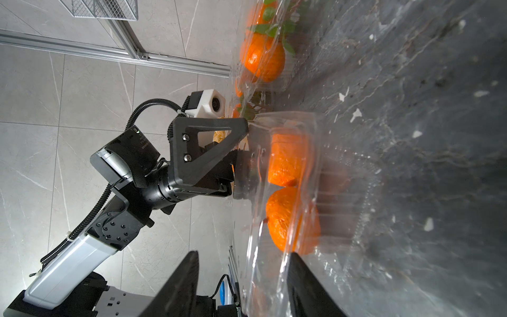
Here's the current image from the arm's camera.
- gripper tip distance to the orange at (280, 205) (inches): 3.0
